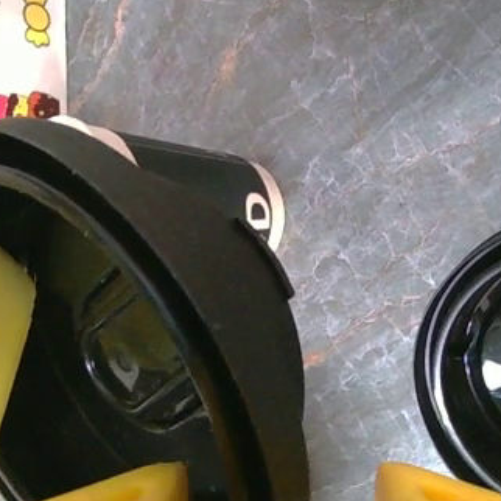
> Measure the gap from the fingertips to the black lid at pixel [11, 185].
The black lid at pixel [11, 185] sits 6.2 cm from the gripper's fingertips.
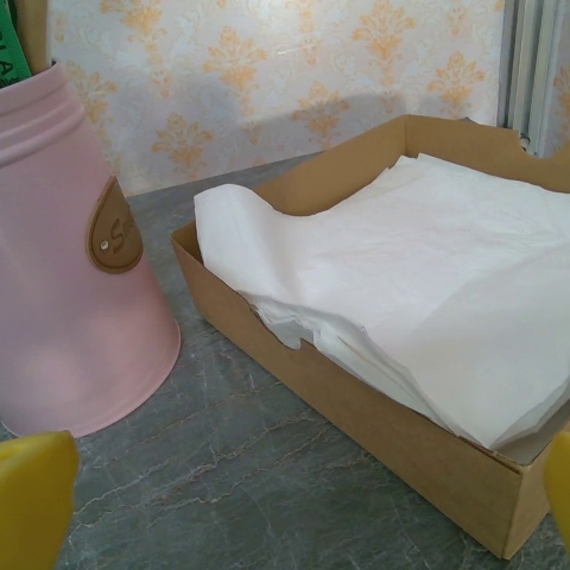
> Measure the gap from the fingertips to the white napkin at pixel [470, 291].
The white napkin at pixel [470, 291] sits 15.6 cm from the gripper's fingertips.
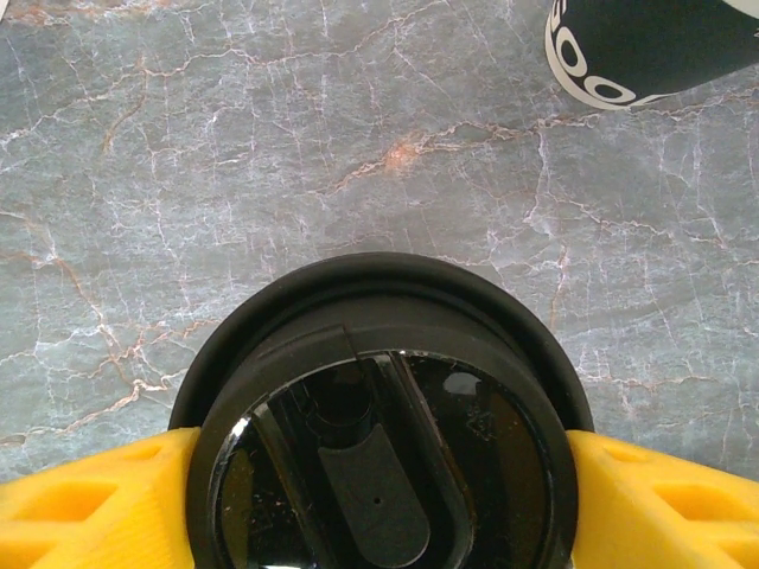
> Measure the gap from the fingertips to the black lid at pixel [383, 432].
The black lid at pixel [383, 432] sits 1.6 cm from the gripper's fingertips.
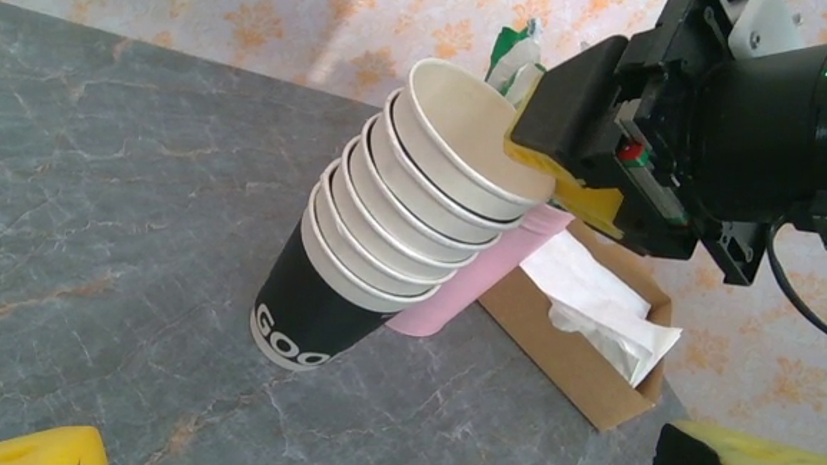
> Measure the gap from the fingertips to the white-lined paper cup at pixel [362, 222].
The white-lined paper cup at pixel [362, 222] sits 17.3 cm from the gripper's fingertips.
